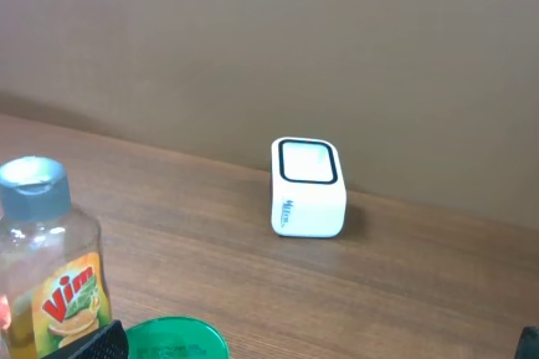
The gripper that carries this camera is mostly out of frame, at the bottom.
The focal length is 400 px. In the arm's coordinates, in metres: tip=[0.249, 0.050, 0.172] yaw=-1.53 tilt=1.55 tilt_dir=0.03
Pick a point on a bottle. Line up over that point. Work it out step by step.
Bottle: pixel (45, 275)
Where the gripper would land: below the image
Error right in the image ≈ -0.139 m
Error up in the image ≈ 0.105 m
Image right, in the arm's axes = (cos(yaw), sin(yaw)) = (cos(-1.53), sin(-1.53)) = (0.041, -0.999)
Image up, in the arm's axes = (-sin(yaw), cos(yaw)) = (0.999, 0.041)
Move = error right × image right + error up × image up = -0.139 × (0.041, -0.999) + 0.105 × (0.999, 0.041) = (0.099, 0.143) m
Target = tip + move = (0.249, 0.050) + (0.099, 0.143) = (0.348, 0.193) m
Distance to move = √(0.099² + 0.143²) = 0.174 m
Already lined up (within 0.02 m)? 0.174 ≥ 0.02, so no
